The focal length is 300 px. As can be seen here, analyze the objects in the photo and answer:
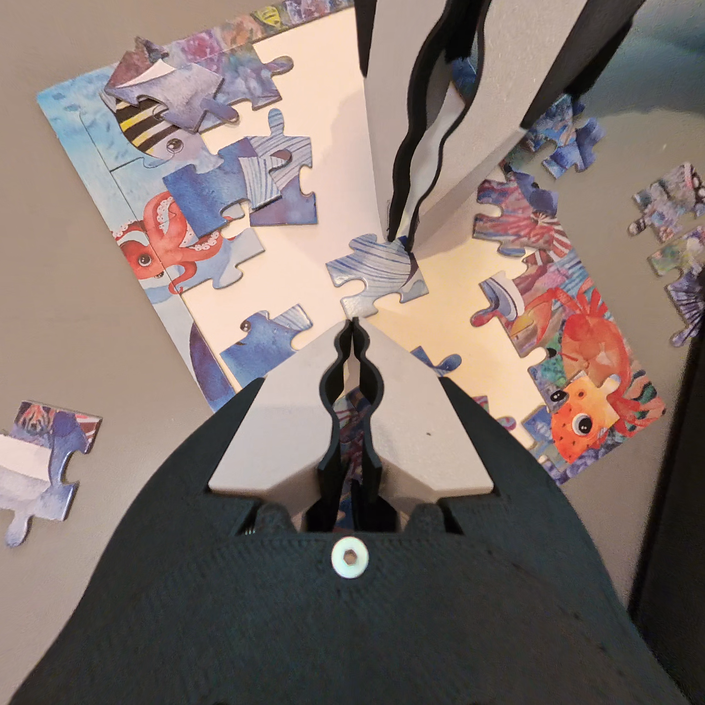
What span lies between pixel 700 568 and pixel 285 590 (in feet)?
0.723

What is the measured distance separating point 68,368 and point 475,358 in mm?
201

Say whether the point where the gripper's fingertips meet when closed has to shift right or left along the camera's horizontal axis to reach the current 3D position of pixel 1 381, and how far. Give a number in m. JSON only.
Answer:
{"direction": "left", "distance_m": 0.160}

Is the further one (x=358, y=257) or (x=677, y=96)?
(x=677, y=96)

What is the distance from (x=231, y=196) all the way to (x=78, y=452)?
142 mm

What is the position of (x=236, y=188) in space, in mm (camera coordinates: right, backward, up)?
(-59, -152, 84)

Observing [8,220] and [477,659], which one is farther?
[8,220]

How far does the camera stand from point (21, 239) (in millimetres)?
139

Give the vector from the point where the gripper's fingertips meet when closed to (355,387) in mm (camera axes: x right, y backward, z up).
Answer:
(2, 0, -34)

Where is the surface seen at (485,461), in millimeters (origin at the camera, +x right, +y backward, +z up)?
(31, -69, -25)

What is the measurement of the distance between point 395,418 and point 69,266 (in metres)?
0.168

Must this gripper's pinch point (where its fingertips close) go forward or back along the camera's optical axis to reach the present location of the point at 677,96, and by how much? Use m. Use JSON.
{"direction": "forward", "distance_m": 0.035}

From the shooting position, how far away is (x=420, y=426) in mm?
78

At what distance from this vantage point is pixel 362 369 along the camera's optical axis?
0.105 m

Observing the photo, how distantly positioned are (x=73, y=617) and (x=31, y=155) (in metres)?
0.199

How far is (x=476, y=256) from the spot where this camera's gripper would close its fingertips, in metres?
0.080

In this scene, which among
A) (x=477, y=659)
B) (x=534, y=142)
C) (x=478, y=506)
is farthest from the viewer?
(x=534, y=142)

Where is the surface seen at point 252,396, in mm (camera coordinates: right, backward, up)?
(-30, -88, -13)

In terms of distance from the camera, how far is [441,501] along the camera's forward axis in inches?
2.44

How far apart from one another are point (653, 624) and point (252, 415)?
22.5 centimetres

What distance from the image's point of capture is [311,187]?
0.156 m

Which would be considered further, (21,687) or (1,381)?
(1,381)

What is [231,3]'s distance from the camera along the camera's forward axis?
0.157 meters

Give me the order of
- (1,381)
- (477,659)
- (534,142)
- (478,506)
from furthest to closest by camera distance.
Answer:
(534,142) → (1,381) → (478,506) → (477,659)

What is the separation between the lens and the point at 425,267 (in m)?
0.161

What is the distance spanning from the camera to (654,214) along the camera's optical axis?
17.9cm

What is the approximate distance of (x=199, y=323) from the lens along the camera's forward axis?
0.146 metres
